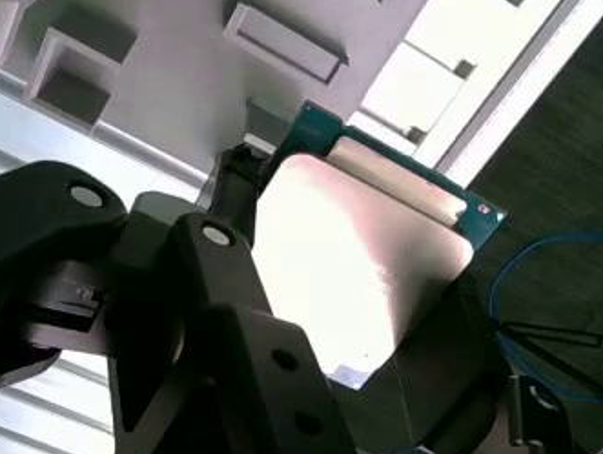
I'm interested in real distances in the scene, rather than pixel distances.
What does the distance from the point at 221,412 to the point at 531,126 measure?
1.239 m

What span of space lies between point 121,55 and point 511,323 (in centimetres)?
126.2

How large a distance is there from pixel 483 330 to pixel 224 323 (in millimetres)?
66

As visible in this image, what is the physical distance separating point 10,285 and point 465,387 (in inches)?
3.16

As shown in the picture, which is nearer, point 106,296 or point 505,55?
point 106,296

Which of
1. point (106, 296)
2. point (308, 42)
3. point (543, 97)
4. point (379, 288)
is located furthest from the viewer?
point (543, 97)

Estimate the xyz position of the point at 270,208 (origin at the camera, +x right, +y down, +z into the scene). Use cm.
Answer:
(-0.6, -0.3, 14.8)

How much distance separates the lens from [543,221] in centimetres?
133.3

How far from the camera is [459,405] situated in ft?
0.427

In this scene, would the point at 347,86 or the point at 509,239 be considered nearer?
the point at 347,86

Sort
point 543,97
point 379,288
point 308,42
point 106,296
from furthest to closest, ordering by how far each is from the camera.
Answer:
point 543,97 > point 308,42 > point 379,288 > point 106,296

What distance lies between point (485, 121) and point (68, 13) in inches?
8.09

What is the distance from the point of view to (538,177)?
4.228ft

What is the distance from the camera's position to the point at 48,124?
366 mm

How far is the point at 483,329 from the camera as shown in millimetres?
140

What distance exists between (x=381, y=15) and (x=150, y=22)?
10.6cm

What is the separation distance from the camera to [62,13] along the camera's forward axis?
1.071 ft

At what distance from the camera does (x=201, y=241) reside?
112 mm

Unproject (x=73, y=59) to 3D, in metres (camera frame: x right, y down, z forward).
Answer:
(-0.107, -0.078, 0.343)

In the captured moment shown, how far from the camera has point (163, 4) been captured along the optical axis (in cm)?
33.5

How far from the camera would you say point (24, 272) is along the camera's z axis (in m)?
0.095

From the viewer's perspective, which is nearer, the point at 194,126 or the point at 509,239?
the point at 194,126

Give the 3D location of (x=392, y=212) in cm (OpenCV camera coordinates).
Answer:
(1.9, -0.3, 14.9)
